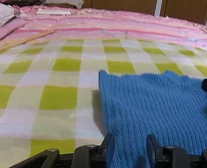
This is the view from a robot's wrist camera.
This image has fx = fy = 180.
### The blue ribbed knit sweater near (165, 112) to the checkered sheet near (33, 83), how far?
21.9 centimetres

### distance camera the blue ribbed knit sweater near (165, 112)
22.1 centimetres

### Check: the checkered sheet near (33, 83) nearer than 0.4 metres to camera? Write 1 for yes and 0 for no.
1

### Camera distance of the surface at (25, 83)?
29.5 centimetres

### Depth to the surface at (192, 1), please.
251.2 centimetres

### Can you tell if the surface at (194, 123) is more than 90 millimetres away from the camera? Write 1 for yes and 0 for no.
1

